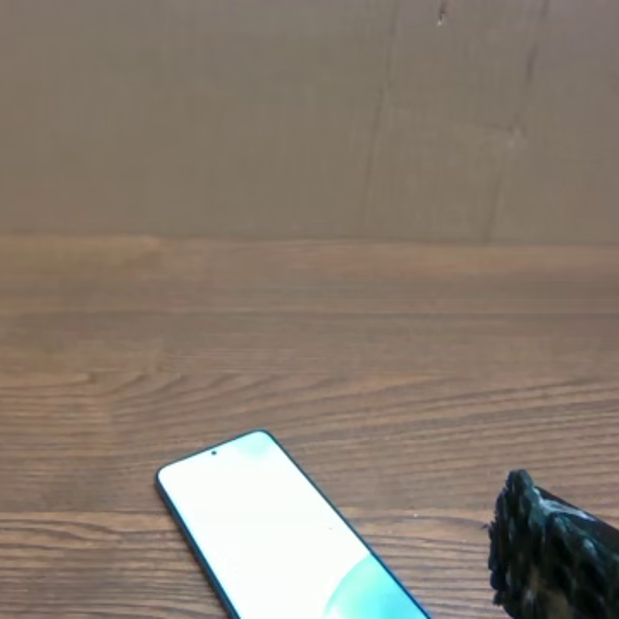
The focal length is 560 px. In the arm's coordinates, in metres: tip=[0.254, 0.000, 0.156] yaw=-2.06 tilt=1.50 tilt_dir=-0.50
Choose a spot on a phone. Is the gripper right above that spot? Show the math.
Phone: pixel (291, 566)
Spot straight below the gripper: below the picture
Offset right in the picture ~ 0.035 m
Offset up in the picture ~ 0.101 m
Picture right, in the arm's axes = (cos(yaw), sin(yaw)) = (cos(-2.06), sin(-2.06)) = (-0.470, -0.883)
Picture up, in the arm's axes = (-sin(yaw), cos(yaw)) = (0.883, -0.470)
Move = offset right * picture right + offset up * picture up = 0.035 * (-0.470, -0.883) + 0.101 * (0.883, -0.470) = (0.073, -0.078) m
Target = tip + move = (0.254, 0.000) + (0.073, -0.078) = (0.327, -0.078) m
Length of the move = sqrt(0.073**2 + (-0.078)**2) = 0.107 m
Lined up (within 0.02 m)? 0.107 >= 0.02, so no
